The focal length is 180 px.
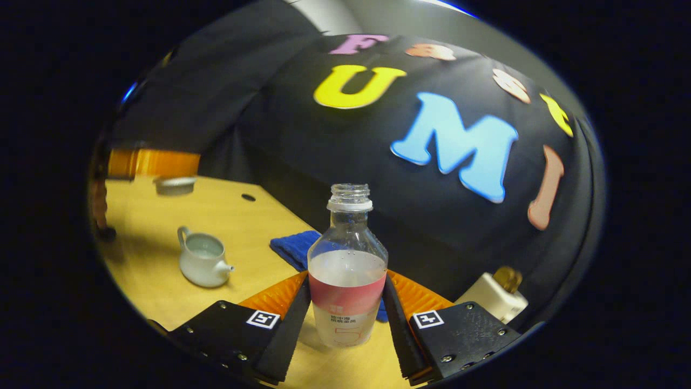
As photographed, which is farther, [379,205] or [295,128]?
[295,128]

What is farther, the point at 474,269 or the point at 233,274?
the point at 474,269

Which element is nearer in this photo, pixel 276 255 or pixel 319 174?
pixel 276 255

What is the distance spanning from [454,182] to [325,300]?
1.325ft

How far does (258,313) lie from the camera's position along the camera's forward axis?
0.06 metres

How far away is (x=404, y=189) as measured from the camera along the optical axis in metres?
0.42

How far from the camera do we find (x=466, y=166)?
351mm

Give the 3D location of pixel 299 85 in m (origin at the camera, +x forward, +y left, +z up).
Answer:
(0.573, 0.207, 0.554)

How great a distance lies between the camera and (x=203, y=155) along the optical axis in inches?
27.40

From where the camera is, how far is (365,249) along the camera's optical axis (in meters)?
0.11

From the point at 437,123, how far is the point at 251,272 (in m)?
0.59

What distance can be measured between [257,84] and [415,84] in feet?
2.77

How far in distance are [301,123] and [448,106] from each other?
0.50m

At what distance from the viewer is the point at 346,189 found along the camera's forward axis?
11.1cm

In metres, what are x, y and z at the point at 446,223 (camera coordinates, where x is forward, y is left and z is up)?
(0.373, -0.246, -0.070)

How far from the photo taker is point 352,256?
10.3 centimetres

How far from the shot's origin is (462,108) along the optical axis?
35.2 cm
